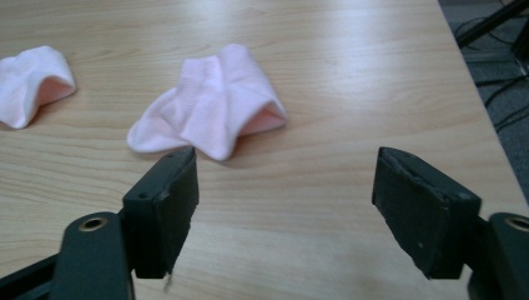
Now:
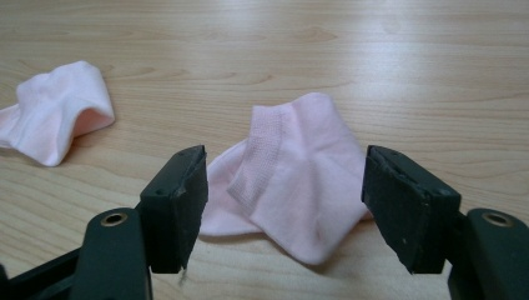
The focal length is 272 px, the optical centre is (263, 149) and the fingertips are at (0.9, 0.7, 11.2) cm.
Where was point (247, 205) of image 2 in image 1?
[177, 126]
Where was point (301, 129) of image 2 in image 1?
[221, 70]
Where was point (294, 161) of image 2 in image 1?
[214, 92]
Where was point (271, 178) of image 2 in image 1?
[195, 105]
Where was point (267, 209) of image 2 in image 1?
[193, 127]
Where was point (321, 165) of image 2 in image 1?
[233, 91]
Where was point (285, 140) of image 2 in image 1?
[207, 79]
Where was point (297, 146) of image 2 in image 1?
[217, 82]
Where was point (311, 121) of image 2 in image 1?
[228, 64]
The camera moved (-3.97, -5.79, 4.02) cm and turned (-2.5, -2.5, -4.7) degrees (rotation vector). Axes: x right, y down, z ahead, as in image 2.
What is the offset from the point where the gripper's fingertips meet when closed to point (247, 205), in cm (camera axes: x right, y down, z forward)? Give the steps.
Same point in image 1: (177, 126)
Lens distortion: small
Without the rotation = (177, 126) rotated by (2.5, 2.5, 4.7) degrees = (192, 108)
Shift in y = 108 - 205 = -97 px
Pixels from centre = 108 - 149 = -41 px
Depth = (focal length × move down - pixels from centre × move ahead) / shift = (272 × (-5.79) - (-41) × 4.02) / (-97) = (-1574.88 - (-164.82)) / (-97) = -1410.06 / (-97) = 14.5 cm
Right of the camera = (x - centre x) × depth / focal length = (247 - 263) × 14.5 / 272 = -0.9 cm
Down from the camera = (y - centre y) × depth / focal length = (205 - 149) × 14.5 / 272 = 3.0 cm
Offset = (right, down, depth) - fingertips = (-0.9, 3.0, 14.5) - (0.9, 0.7, 11.2) = (-1.8, 2.3, 3.3) cm
Between the fingers? no
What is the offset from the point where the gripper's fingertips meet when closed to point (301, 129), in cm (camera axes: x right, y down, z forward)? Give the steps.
Same point in image 1: (221, 70)
Lens distortion: small
Without the rotation = (221, 70) rotated by (2.5, 2.5, 4.7) degrees = (240, 55)
Shift in y = 55 - 129 = -74 px
Pixels from centre = 55 - 149 = -94 px
Depth = (focal length × move down - pixels from centre × move ahead) / shift = (272 × (-5.79) - (-94) × 4.02) / (-74) = (-1574.88 - (-377.88)) / (-74) = -1197 / (-74) = 16.2 cm
Right of the camera = (x - centre x) × depth / focal length = (301 - 263) × 16.2 / 272 = 2.3 cm
Down from the camera = (y - centre y) × depth / focal length = (129 - 149) × 16.2 / 272 = -1.2 cm
Offset = (right, down, depth) - fingertips = (2.3, -1.2, 16.2) - (0.9, 0.7, 11.2) = (1.4, -1.9, 5.0) cm
Between the fingers? no
